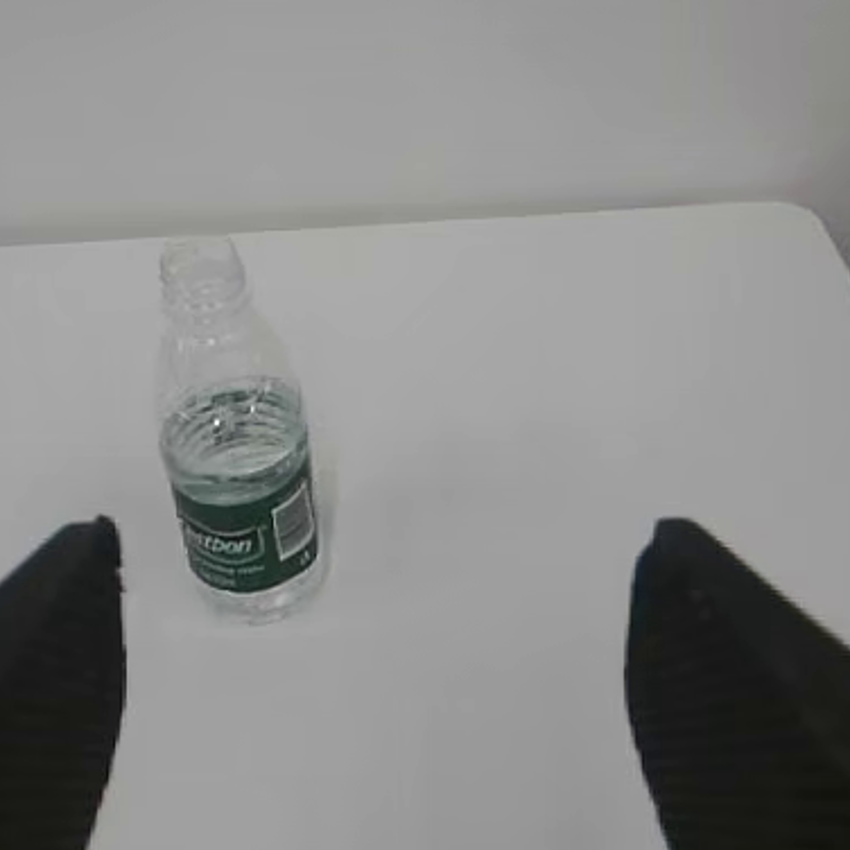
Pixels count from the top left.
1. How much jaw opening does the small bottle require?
5.5 centimeters.
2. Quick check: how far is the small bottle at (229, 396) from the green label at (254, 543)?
6.5 centimeters.
